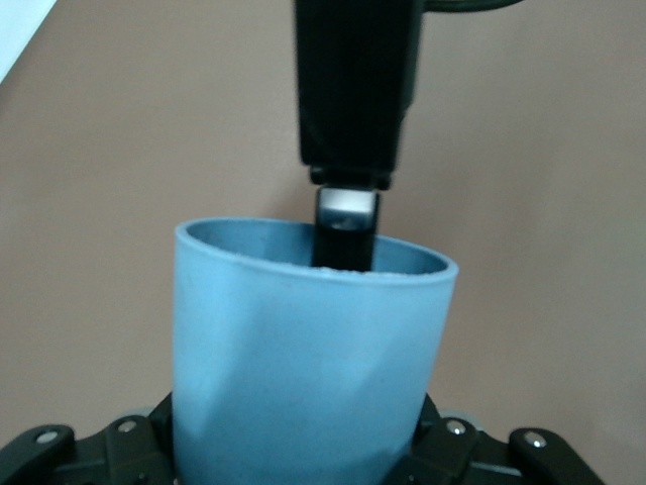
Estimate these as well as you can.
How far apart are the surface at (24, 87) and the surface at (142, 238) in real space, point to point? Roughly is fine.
25 cm
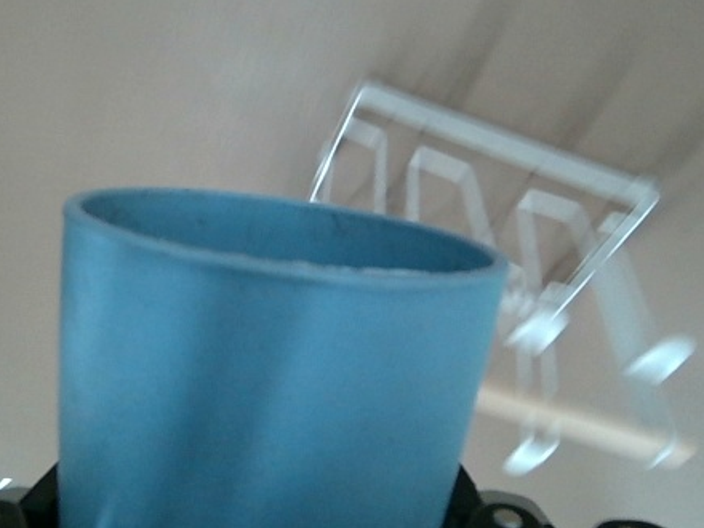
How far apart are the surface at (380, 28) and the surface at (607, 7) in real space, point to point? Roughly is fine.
14 cm
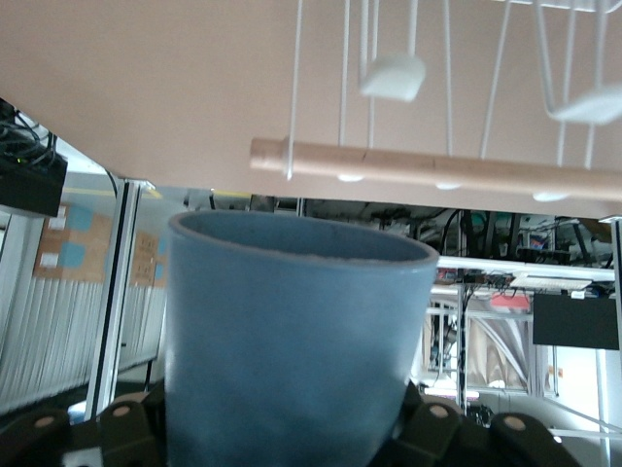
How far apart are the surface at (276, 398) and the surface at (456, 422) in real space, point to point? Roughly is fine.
6 cm
